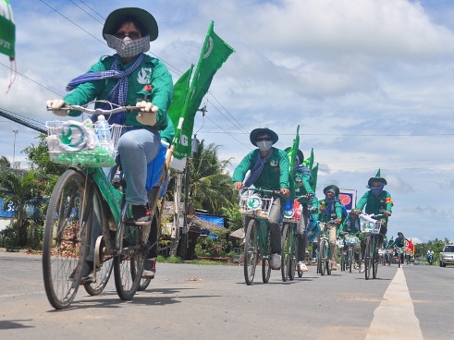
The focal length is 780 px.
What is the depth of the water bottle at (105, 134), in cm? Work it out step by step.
Edges: (100, 115), (109, 152)
Real size: about 27.8 cm
Apparent size = sqrt((109 - 100)^2 + (152 - 115)^2) = 38 px
Distance from the camera = focal length * real size / apparent size = 780 * 27.8 / 38 = 570.6 cm
